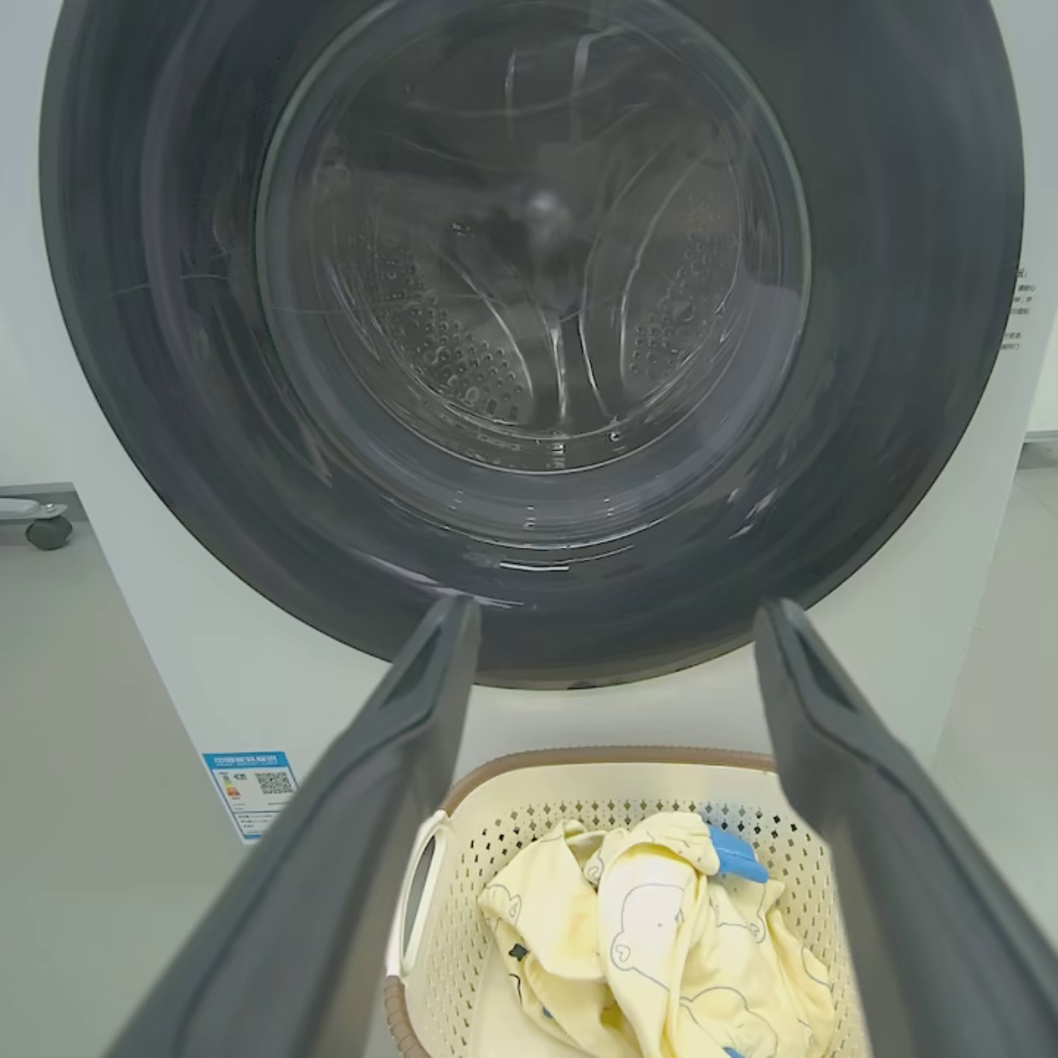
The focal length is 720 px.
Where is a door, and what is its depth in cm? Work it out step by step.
Location: (159, 369)
Edges: (72, 344), (997, 344)
Span in the image = 997 - 72 = 925 px
Actual span ~ 46.9 cm
Distance = focal length * actual span / span in the image = 720 * 46.9 / 925 = 36.5 cm
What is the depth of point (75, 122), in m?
0.315
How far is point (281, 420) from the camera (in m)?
0.407
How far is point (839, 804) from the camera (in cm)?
7.7
